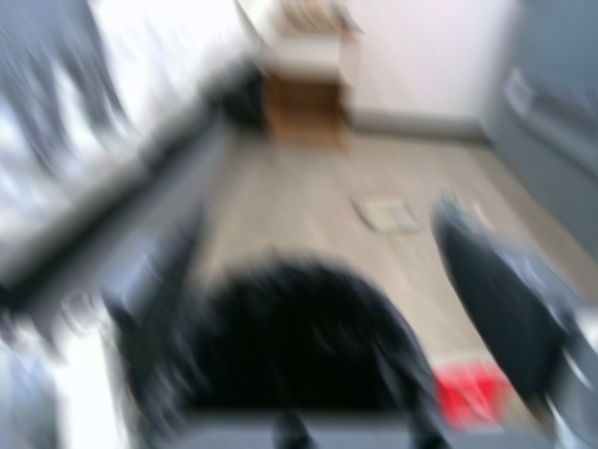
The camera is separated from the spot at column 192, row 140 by 93 centimeters.
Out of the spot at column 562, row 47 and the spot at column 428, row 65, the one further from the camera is the spot at column 428, row 65.
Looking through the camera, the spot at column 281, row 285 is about 39 centimeters away.
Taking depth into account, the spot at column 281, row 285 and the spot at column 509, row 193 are 127 centimeters apart.
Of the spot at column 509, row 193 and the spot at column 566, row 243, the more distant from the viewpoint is the spot at column 509, row 193.
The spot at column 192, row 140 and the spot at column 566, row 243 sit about 125 centimeters from each other.
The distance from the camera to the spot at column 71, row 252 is 50 centimeters.
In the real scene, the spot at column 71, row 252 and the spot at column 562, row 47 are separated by 193 centimeters, point to point.
